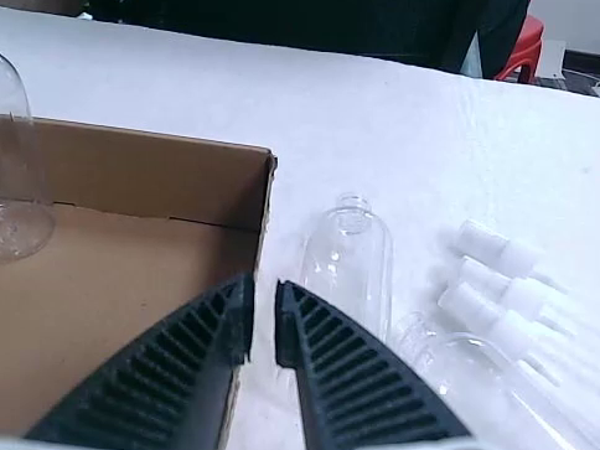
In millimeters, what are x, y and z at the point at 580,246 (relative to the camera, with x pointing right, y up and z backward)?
(155, -11, -313)

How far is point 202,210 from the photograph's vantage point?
279mm

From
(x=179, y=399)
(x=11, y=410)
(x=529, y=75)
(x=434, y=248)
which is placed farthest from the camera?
(x=529, y=75)

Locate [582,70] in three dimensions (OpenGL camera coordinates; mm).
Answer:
(1046, 576, -2093)

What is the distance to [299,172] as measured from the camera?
0.333 m

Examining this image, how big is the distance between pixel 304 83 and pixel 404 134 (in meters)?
0.087

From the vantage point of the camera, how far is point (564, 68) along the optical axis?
209.0 centimetres

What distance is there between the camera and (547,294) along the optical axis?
281 mm

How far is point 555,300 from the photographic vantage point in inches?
11.03

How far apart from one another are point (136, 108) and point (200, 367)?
293mm

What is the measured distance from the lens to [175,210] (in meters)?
0.281

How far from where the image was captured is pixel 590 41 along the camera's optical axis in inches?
79.46

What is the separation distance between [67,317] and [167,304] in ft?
0.138

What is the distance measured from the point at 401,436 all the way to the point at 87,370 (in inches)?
6.75

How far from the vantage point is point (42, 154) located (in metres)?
0.266

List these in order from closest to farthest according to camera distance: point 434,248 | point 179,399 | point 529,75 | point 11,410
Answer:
point 179,399 < point 11,410 < point 434,248 < point 529,75

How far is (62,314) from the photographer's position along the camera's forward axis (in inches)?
9.46

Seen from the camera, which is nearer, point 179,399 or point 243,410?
point 179,399

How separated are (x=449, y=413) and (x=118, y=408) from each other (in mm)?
53

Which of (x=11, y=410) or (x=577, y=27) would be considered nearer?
(x=11, y=410)

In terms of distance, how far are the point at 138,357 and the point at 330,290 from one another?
17.1 cm

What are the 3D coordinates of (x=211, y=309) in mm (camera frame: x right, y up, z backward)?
(-19, -18, -122)
